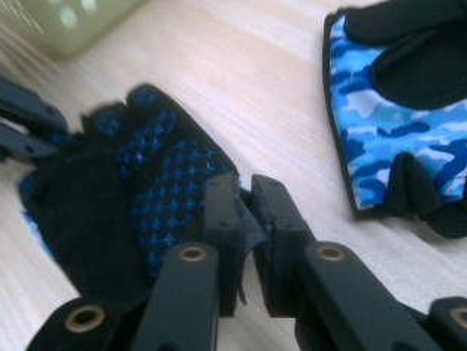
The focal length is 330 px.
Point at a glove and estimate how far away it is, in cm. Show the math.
Location: (112, 196)
Opposite edges: (57, 262), (197, 126)
Span in the image = √((197 - 57)² + (262 - 126)²) = 195 px
Actual span ≈ 7.9 cm
Depth = focal length × actual span / span in the image = 330 × 7.9 / 195 = 13.4 cm
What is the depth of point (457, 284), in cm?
10.9
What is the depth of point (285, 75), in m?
0.16
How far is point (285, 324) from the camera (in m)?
0.11
